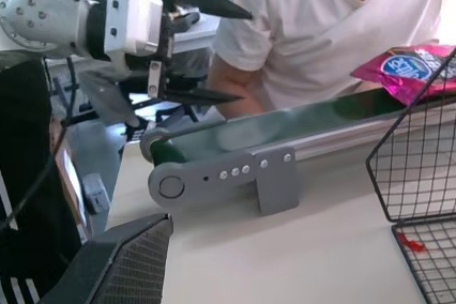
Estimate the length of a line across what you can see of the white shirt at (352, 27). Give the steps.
Real span ~ 44.3 cm
Endpoints: (218, 27), (437, 27)
Span in the image = 437 - 218 = 219 px
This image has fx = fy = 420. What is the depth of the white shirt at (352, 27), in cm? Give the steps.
Depth = focal length * real span / span in the image = 420 * 44.3 / 219 = 85.0 cm
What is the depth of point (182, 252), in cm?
40.0
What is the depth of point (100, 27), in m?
0.35
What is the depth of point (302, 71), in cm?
83.2
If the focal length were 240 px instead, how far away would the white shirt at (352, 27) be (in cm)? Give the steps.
Depth = focal length * real span / span in the image = 240 * 44.3 / 219 = 48.5 cm
